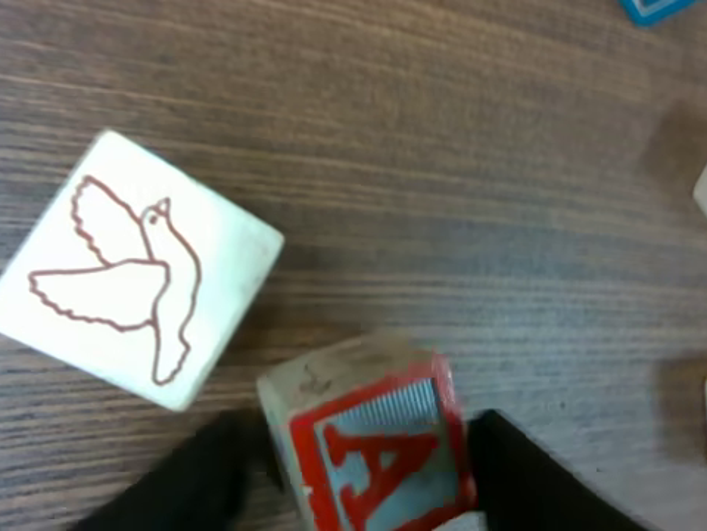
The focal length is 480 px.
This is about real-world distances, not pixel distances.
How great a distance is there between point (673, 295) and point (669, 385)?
28mm

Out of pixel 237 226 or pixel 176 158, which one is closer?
pixel 237 226

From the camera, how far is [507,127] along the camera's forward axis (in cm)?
12.4

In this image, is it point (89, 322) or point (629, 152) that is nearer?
point (89, 322)

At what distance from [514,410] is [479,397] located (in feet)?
0.04

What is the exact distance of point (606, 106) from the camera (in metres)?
0.14

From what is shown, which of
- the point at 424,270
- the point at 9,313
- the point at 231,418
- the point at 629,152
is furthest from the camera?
the point at 629,152

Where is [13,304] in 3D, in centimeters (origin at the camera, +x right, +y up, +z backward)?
(-4.3, -0.5, -6.1)

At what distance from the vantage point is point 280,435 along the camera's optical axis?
0.08m

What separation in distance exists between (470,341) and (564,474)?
5.4 centimetres

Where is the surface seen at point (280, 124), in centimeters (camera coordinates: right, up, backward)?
(-1.6, 3.0, -10.3)

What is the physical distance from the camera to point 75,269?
6.4 cm

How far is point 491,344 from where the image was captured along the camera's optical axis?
12.2 cm

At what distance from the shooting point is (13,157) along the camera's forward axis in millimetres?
87

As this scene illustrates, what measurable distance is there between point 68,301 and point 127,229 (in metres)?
0.01

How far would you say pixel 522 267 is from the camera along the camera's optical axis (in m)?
0.13

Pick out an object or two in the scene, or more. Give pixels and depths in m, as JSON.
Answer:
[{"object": "cube", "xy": [376, 429], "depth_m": 0.076}]

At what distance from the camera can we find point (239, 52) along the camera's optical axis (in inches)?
3.95
